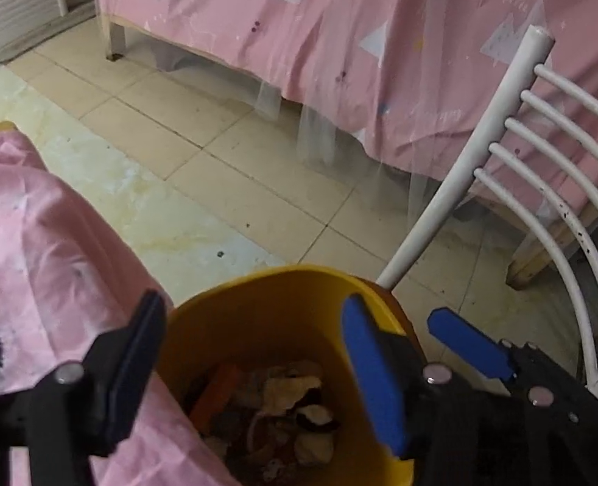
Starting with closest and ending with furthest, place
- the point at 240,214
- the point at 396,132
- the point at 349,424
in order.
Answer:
the point at 349,424 < the point at 396,132 < the point at 240,214

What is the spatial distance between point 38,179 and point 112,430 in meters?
0.183

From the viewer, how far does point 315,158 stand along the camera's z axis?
48.47 inches

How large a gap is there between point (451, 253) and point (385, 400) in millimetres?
1214

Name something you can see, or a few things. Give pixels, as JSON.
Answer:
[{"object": "white-railed chair", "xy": [569, 158]}]

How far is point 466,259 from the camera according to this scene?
46.79 inches

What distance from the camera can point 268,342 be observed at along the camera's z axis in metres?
0.417

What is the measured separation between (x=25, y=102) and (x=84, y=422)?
1.735 m

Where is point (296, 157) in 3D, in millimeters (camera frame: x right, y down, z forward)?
(-5, -300, 1298)

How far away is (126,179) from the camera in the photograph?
1119 millimetres

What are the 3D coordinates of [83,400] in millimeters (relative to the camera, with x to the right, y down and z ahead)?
(-47, 37, 69)

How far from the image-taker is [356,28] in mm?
899

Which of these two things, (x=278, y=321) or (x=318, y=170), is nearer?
(x=278, y=321)

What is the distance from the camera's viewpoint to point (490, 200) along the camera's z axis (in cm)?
100.5

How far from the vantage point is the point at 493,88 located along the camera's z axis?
0.862 m

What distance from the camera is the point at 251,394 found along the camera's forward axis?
431mm

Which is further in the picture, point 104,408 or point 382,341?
point 382,341

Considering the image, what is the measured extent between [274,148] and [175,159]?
35.3cm
